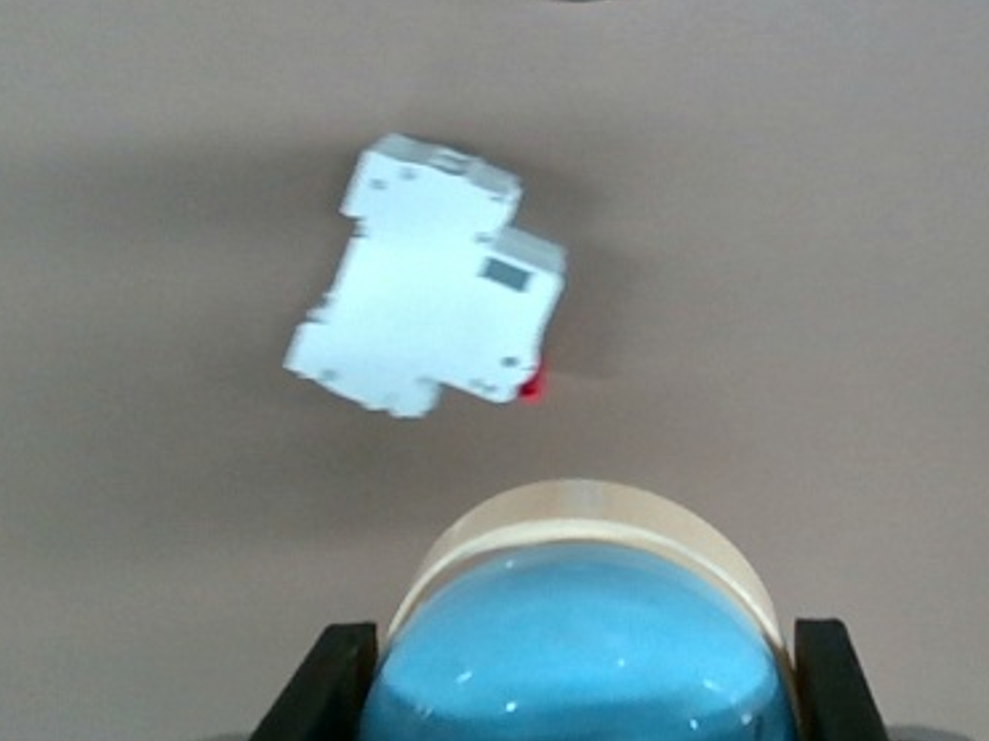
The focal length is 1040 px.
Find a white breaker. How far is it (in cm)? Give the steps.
Pixel: (427, 313)
Edge pixels: (391, 415), (484, 163)
Apparent span = sqrt((484 - 391)^2 + (415 - 163)^2) = 269 px
Real span ≈ 8.2 cm
Distance from the camera = focal length * real span / apparent span = 1040 * 8.2 / 269 = 31.7 cm
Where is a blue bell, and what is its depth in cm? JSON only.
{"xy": [585, 723], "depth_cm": 11.7}
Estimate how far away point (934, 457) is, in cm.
36.9
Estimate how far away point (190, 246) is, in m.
0.333
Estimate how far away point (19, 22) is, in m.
0.310
